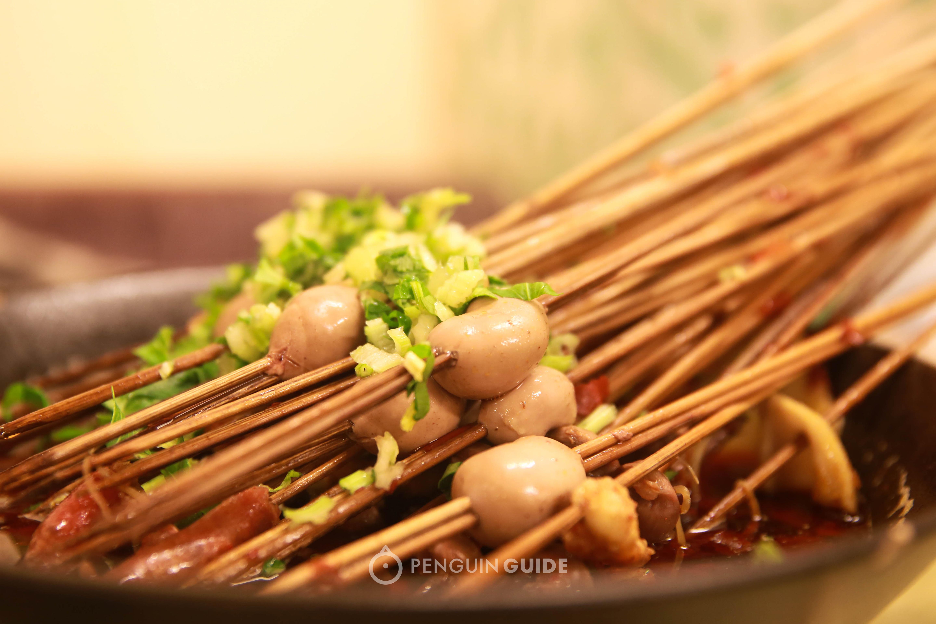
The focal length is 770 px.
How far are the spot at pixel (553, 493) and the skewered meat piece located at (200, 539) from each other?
8.3 centimeters
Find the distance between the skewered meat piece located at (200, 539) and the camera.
18.0 centimeters
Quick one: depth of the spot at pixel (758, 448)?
26.4 centimeters
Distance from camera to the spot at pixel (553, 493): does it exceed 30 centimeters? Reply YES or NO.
NO
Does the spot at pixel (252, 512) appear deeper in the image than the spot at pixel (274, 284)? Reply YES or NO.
NO
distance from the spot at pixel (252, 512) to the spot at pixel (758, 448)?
17.1 centimeters
